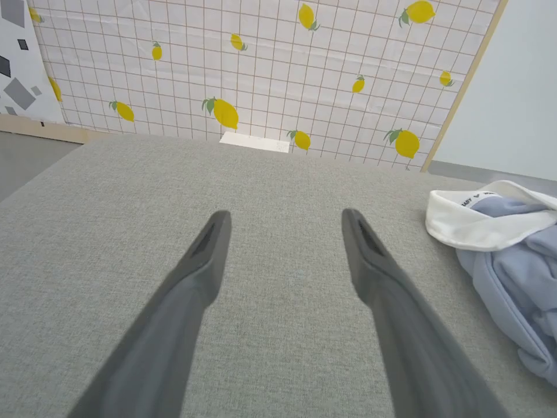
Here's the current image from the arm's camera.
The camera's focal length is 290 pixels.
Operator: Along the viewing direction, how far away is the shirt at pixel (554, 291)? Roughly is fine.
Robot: 19 centimeters.
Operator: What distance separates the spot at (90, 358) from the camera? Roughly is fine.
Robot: 18 centimeters.
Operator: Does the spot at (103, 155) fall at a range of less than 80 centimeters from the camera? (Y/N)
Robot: Y.
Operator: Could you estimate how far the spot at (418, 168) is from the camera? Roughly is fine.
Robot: 95 centimeters.
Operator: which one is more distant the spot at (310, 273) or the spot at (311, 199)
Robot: The spot at (311, 199).
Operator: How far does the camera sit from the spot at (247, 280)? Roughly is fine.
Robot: 23 centimeters.
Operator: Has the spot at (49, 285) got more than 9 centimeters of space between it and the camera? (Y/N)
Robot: Y.
